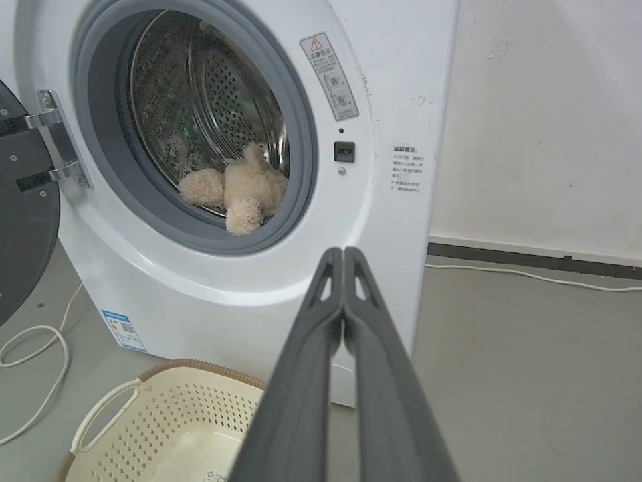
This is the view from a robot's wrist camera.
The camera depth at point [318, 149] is 36.1 centimeters.
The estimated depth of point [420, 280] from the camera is 38.1 centimeters.
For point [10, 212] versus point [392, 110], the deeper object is point [10, 212].
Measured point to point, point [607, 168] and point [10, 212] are 110.3 centimeters apart.
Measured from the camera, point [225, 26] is 31.3 centimeters away.
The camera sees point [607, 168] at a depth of 70.4 centimeters.
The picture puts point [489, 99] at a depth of 71.9 centimeters.
